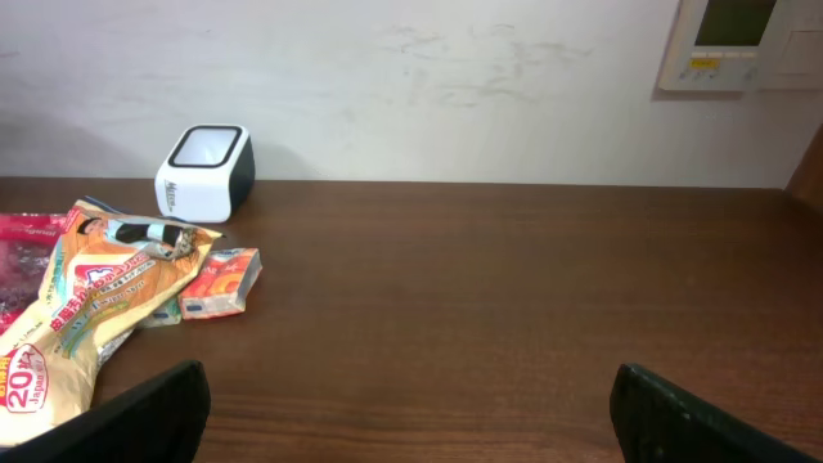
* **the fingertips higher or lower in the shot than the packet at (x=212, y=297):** lower
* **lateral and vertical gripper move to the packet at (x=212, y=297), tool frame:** 6.5 inches left / 4.9 inches down
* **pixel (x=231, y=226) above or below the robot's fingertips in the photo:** above
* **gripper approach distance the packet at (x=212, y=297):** 8.7 inches
